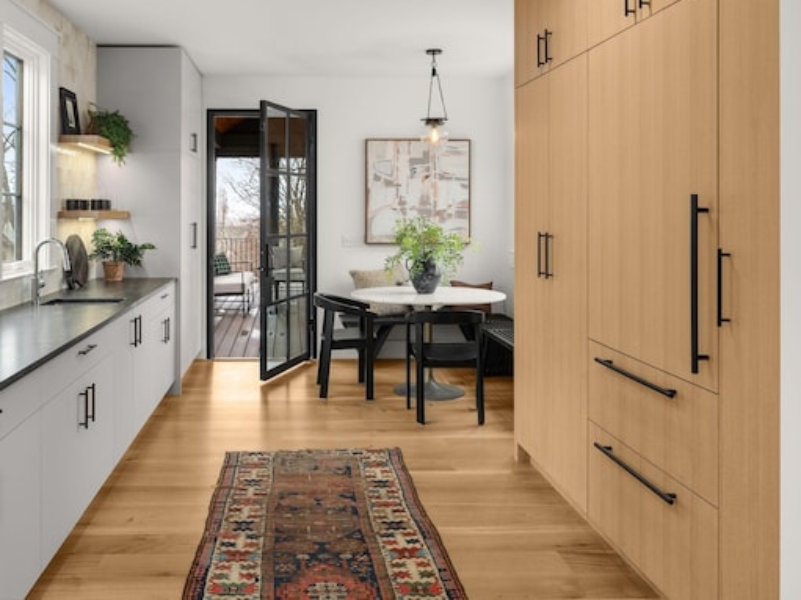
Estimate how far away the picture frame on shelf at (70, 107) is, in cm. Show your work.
Edges: (68, 89), (70, 134)
Actual span ~ 28.6 cm
Span in the image = sqrt((70 - 68)**2 + (134 - 89)**2) = 45 px
Focal length ~ 770 px
Distance = focal length * actual span / span in the image = 770 * 28.6 / 45 = 489.4 cm
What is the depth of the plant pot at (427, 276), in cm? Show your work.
Edges: (425, 259), (425, 294)
Actual span ~ 24.5 cm
Span in the image = 294 - 259 = 35 px
Distance = focal length * actual span / span in the image = 770 * 24.5 / 35 = 539.0 cm
